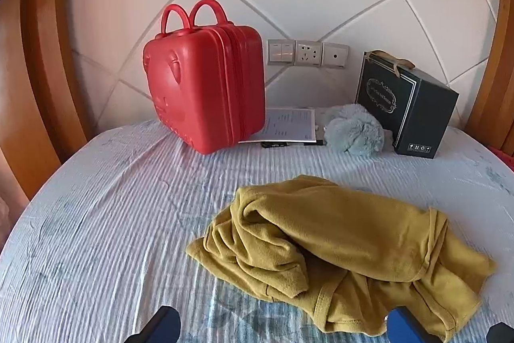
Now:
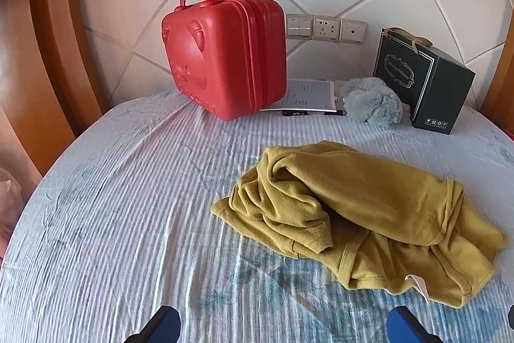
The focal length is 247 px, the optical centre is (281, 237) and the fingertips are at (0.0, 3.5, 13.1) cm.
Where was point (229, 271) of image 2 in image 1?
[203, 315]
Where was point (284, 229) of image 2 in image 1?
[257, 272]
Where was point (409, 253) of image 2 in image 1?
[389, 291]
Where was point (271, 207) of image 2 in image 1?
[244, 251]
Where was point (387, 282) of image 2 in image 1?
[364, 325]
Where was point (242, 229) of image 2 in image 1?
[216, 272]
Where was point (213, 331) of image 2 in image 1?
out of view
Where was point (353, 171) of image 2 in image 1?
[329, 209]
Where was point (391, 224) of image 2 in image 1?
[370, 262]
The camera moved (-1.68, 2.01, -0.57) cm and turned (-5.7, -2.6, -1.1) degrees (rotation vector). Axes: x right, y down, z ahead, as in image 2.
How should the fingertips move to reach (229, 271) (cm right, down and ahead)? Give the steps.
Same point in image 1: (203, 315)
Lens distortion: too large to triangulate
Estimated depth ≈ 27.1 cm
Right of the camera ≈ -5.9 cm
Down from the camera ≈ 3.8 cm
Offset = (right, down, depth) − fingertips = (-5.9, 3.8, 27.1) − (0.0, 3.5, 13.1) = (-5.9, 0.3, 14.0) cm
Would closing now pinch that exact spot? no
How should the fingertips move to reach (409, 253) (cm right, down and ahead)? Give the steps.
Same point in image 1: (389, 291)
Lens distortion: too large to triangulate
Estimated depth ≈ 27.7 cm
Right of the camera ≈ 15.8 cm
Down from the camera ≈ 1.9 cm
Offset = (right, down, depth) − fingertips = (15.8, 1.9, 27.7) − (0.0, 3.5, 13.1) = (15.8, -1.6, 14.6) cm
Would closing now pinch that exact spot? no
